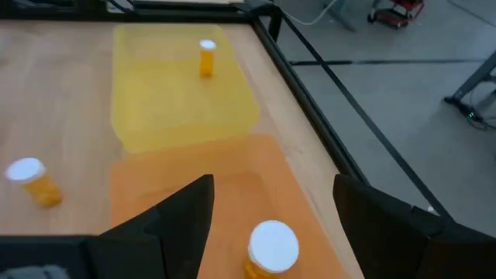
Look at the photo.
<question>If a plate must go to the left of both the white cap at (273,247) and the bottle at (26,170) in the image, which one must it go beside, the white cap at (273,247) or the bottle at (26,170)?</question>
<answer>the bottle</answer>
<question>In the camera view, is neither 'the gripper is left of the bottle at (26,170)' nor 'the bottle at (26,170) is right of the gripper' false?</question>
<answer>no</answer>
